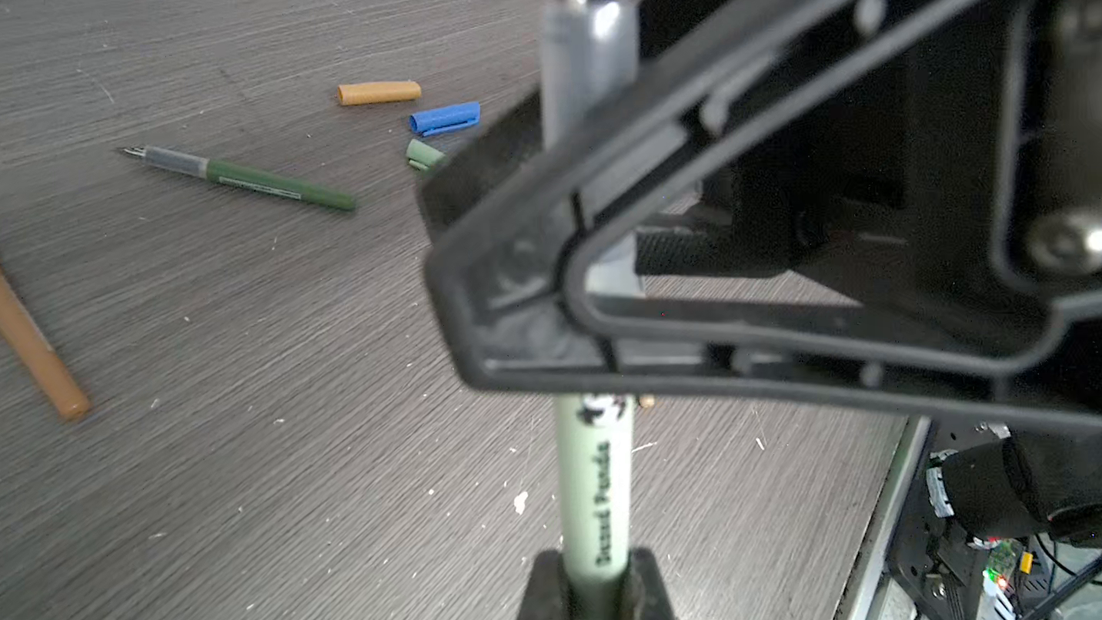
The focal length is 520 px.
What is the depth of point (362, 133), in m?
0.368
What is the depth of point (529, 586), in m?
0.084
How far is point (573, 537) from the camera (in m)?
0.080
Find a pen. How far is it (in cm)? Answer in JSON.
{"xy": [602, 487], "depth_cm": 7.5}
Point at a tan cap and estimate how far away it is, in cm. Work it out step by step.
Pixel: (379, 91)
Edges: (337, 95), (421, 90)
Apparent size = √((421 − 337)² + (95 − 90)²) = 84 px
Real size ≈ 5.9 cm
Depth = focal length × real size ÷ apparent size = 520 × 5.9 ÷ 84 = 36.5 cm
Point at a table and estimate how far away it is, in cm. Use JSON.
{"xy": [192, 527], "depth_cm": 23.0}
